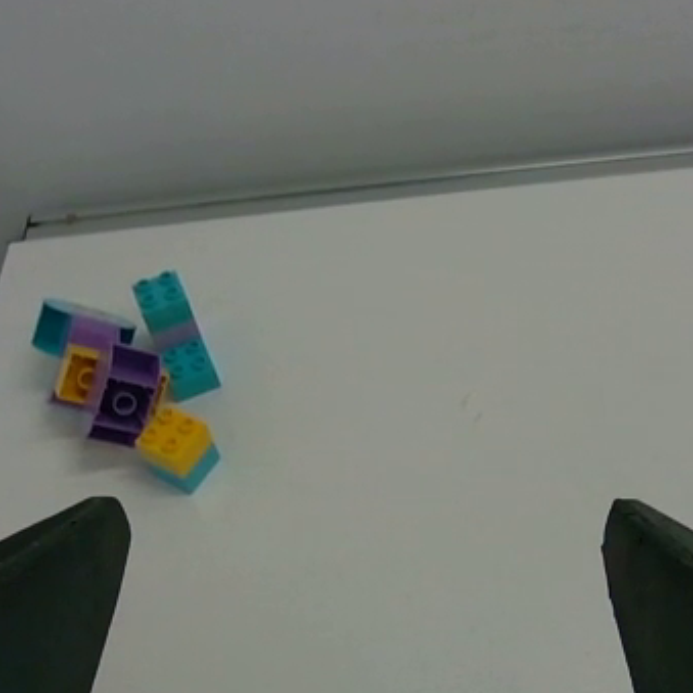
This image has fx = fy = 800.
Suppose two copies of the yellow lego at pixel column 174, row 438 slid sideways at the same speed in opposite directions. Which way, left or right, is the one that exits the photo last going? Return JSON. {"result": "right"}
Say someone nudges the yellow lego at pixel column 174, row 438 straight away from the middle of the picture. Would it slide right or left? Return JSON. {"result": "left"}
